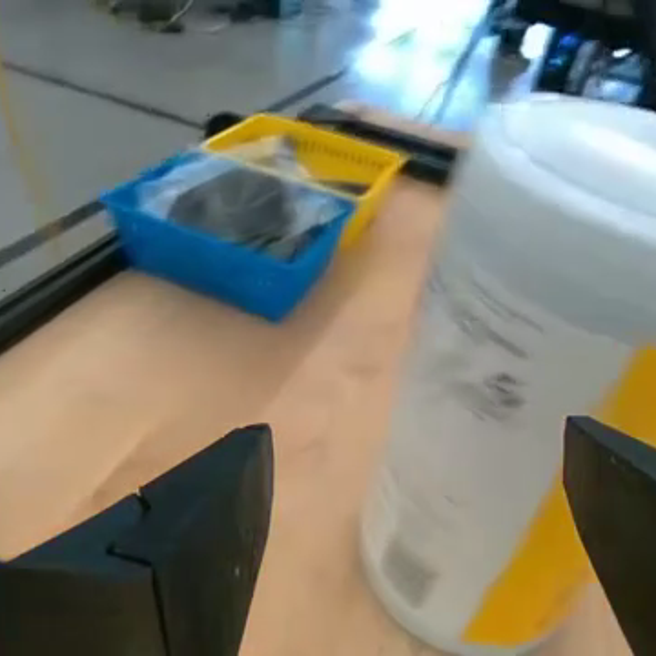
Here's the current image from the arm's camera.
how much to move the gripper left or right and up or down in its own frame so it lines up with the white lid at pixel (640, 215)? right: 5.4cm / up: 3.5cm
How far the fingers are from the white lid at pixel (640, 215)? 7.6cm
